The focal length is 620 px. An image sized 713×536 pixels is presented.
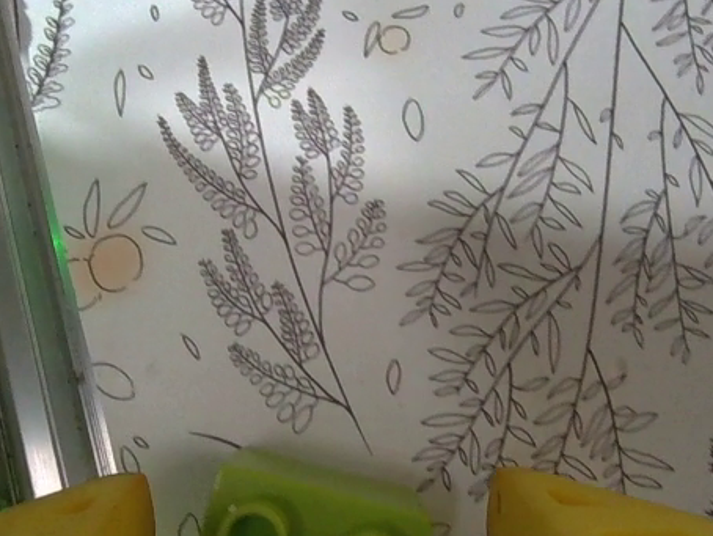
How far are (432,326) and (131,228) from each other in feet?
0.189

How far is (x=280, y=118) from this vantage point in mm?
115

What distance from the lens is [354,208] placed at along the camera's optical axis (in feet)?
0.369

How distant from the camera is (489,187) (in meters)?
0.114

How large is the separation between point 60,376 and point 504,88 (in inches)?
3.88

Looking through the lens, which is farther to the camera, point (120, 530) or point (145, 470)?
point (145, 470)

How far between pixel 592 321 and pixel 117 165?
0.299 feet

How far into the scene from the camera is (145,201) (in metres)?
0.112

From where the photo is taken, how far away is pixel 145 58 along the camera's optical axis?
11.6 cm

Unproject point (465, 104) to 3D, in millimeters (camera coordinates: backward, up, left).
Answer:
(-116, 31, -20)

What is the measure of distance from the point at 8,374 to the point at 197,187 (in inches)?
1.95

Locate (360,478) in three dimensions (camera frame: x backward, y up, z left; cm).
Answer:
(-10.1, -3.5, 0.0)

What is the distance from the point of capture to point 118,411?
106 mm

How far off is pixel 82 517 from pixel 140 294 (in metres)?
0.045

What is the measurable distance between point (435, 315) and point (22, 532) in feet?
0.232

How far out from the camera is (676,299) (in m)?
0.112

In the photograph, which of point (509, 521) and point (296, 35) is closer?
point (509, 521)

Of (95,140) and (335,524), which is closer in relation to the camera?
(335,524)

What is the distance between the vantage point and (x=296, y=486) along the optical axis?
86mm

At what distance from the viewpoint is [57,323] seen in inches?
4.35

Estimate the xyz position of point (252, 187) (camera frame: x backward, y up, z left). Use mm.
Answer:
(-112, 15, 19)
